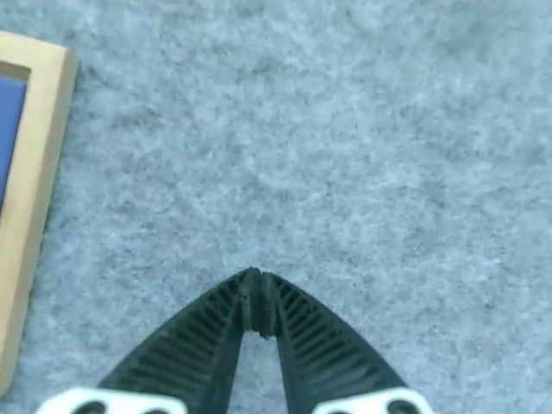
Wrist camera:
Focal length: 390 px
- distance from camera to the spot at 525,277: 135 mm
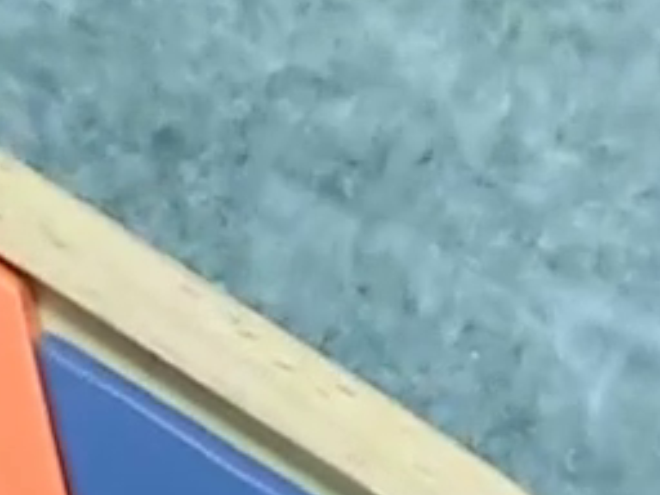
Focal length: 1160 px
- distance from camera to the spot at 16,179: 128 mm
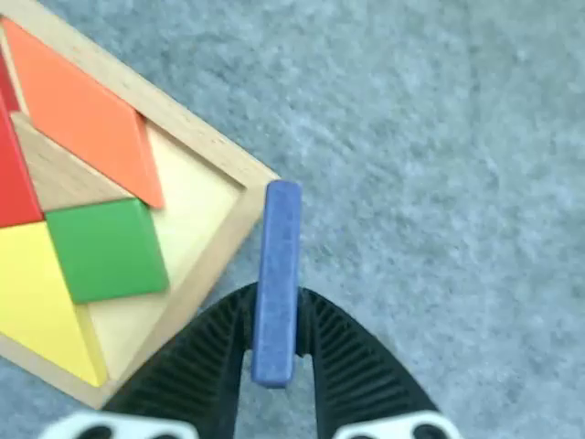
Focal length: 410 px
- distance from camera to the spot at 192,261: 160 mm
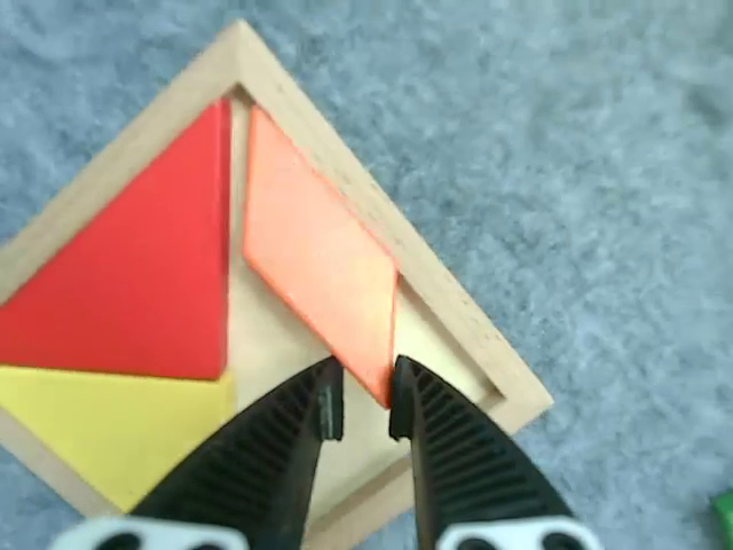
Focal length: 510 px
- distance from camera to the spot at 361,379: 128 mm
